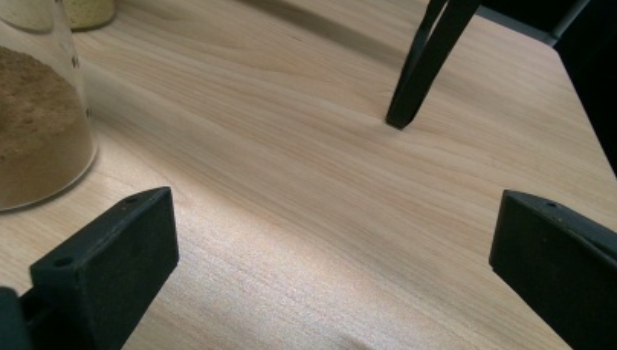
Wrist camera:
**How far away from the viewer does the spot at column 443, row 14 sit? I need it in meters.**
0.160 m

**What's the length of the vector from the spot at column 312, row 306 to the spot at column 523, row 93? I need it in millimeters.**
289 mm

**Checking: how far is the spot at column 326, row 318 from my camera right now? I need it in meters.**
0.119 m

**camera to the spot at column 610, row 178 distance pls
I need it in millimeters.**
239 mm

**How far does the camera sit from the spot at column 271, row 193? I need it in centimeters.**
15.0 cm

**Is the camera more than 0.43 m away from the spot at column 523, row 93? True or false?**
false

